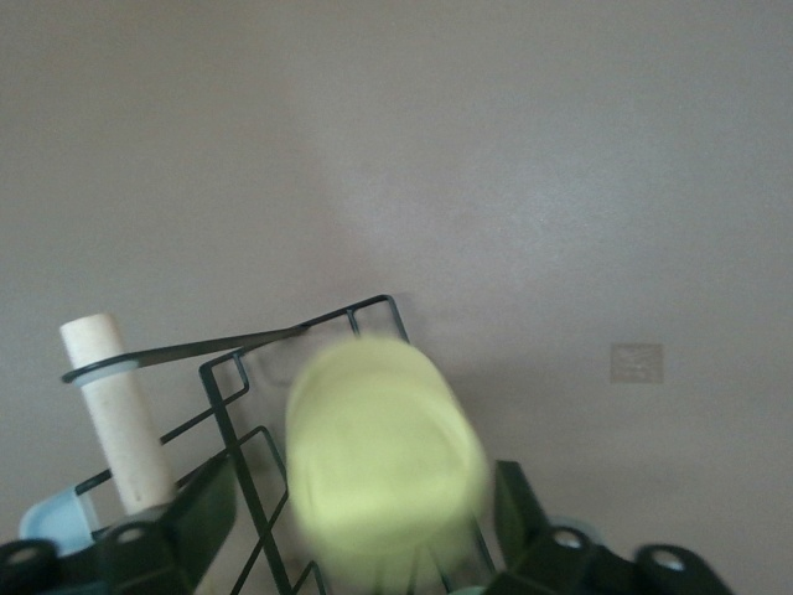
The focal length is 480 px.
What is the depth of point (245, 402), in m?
0.311
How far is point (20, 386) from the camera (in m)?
0.333
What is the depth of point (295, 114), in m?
0.309
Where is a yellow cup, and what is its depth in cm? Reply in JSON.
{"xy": [387, 464], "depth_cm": 15.6}
